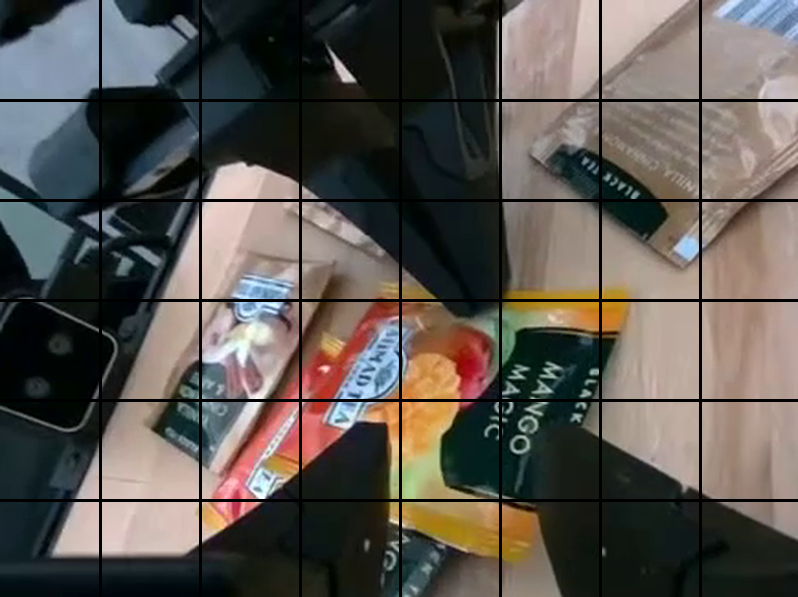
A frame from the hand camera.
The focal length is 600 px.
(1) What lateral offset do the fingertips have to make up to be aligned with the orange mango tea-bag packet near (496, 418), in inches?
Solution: right by 0.3
